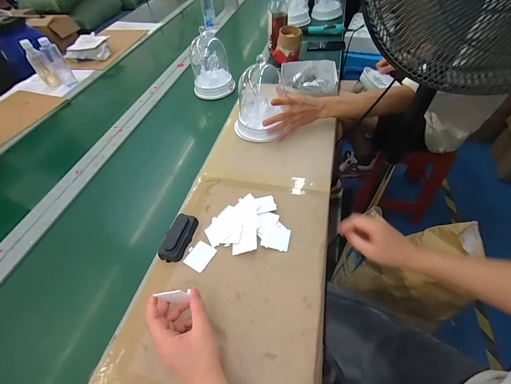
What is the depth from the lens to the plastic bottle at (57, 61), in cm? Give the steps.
Opposite edges: (41, 37), (73, 84)
True span parallel to the image plane: about 23.2 cm
Span in pixels = sqrt((73 - 41)^2 + (84 - 37)^2) = 57 px
Focal length: about 250 px
Distance = focal length * true span / span in pixels = 250 * 23.2 / 57 = 101.8 cm
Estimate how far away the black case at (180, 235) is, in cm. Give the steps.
Opposite edges: (190, 215), (166, 262)
True span parallel to the image plane: about 11.2 cm
Span in pixels = sqrt((190 - 166)^2 + (262 - 215)^2) = 53 px
Distance = focal length * true span / span in pixels = 250 * 11.2 / 53 = 52.8 cm
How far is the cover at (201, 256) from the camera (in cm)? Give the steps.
Opposite edges: (207, 244), (191, 268)
True span parallel to the image plane: about 6.0 cm
Span in pixels = sqrt((207 - 191)^2 + (268 - 244)^2) = 29 px
Distance = focal length * true span / span in pixels = 250 * 6.0 / 29 = 51.7 cm
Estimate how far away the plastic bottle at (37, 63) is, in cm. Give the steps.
Opposite edges: (20, 40), (57, 86)
True span parallel to the image plane: about 24.0 cm
Span in pixels = sqrt((57 - 20)^2 + (86 - 40)^2) = 59 px
Distance = focal length * true span / span in pixels = 250 * 24.0 / 59 = 101.7 cm
